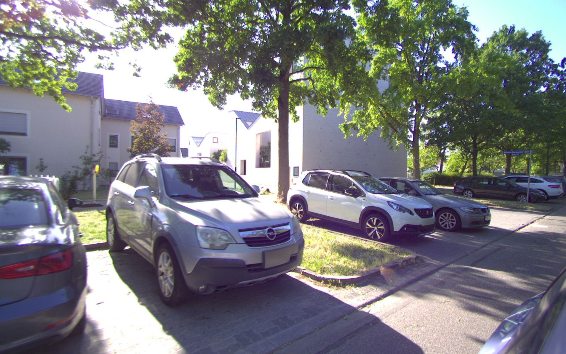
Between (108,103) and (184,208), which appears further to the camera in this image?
(108,103)

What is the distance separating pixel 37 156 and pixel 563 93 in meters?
46.4

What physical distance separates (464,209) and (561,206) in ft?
39.3

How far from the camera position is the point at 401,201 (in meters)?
6.33

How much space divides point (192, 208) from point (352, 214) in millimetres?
4643

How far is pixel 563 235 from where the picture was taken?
24.8 feet

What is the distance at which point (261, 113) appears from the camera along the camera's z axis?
50.5ft

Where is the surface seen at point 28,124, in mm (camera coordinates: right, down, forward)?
(-17346, -3297, 20268)

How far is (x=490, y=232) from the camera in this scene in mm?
7859

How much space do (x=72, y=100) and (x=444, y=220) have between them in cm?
2470

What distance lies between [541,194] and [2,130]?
109ft

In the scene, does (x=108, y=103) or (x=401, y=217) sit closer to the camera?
(x=401, y=217)

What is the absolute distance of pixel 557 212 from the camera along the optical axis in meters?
12.4

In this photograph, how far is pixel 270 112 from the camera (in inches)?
614

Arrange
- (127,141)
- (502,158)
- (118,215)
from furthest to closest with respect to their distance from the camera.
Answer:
(502,158) > (127,141) > (118,215)

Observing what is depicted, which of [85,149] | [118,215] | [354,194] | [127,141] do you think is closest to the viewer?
[118,215]

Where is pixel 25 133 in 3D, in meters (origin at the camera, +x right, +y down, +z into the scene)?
(-17.60, -2.66, 20.30)

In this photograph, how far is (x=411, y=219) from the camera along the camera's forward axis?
244 inches

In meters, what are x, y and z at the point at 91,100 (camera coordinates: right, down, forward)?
(-14.00, -5.23, 21.84)

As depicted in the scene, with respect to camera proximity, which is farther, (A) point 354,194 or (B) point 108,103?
(B) point 108,103

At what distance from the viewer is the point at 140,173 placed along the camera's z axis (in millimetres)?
4697

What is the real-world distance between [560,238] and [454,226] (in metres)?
2.29

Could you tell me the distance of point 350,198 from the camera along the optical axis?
7144 millimetres
